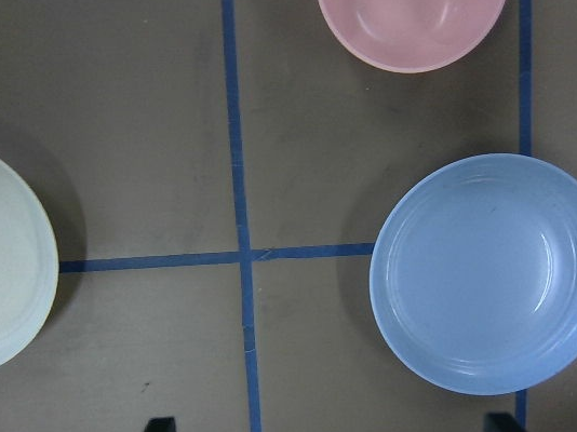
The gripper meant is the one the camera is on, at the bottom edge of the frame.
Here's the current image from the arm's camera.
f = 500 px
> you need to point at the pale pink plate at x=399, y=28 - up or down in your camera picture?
Up.
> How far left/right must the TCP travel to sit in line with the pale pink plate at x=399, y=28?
Right: 7.4 cm.
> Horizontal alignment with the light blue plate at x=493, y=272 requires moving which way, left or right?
Right.
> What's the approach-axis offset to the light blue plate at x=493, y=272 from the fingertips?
27.0 cm.
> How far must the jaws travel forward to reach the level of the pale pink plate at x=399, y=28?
26.3 cm.
